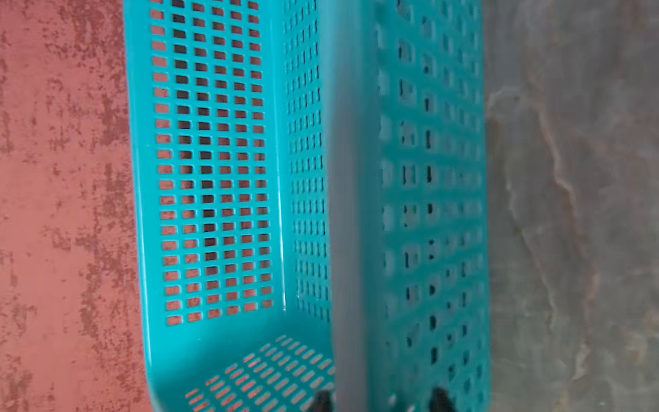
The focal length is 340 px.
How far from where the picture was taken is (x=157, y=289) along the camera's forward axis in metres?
0.23

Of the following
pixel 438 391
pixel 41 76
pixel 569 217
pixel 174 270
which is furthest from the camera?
pixel 41 76

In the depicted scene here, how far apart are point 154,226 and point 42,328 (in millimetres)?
168

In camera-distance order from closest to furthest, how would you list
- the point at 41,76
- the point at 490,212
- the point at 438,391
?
1. the point at 438,391
2. the point at 490,212
3. the point at 41,76

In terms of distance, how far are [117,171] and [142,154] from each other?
0.12 metres

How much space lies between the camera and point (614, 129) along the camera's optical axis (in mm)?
111

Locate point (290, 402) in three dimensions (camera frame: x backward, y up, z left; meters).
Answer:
(-0.177, -0.093, 0.019)

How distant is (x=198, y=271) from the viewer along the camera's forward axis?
9.38 inches

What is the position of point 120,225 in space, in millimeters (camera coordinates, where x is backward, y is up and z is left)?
(-330, -17, 180)

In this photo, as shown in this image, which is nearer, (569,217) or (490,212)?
(569,217)

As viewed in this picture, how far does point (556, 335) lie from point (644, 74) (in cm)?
9.4

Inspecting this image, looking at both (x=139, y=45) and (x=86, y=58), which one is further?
(x=86, y=58)

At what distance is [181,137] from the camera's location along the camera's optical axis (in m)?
0.23

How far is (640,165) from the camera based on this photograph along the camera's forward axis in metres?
0.10

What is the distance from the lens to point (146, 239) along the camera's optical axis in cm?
22.4

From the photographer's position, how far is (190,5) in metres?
0.23

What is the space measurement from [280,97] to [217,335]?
0.16 m

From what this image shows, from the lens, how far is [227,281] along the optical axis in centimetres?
24.6

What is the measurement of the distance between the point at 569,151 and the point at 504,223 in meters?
0.04

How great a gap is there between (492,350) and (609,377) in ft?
0.15

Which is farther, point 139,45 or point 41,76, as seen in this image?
point 41,76

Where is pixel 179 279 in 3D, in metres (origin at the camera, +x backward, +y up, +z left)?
(-0.231, -0.044, 0.093)

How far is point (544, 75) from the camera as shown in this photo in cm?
13.0
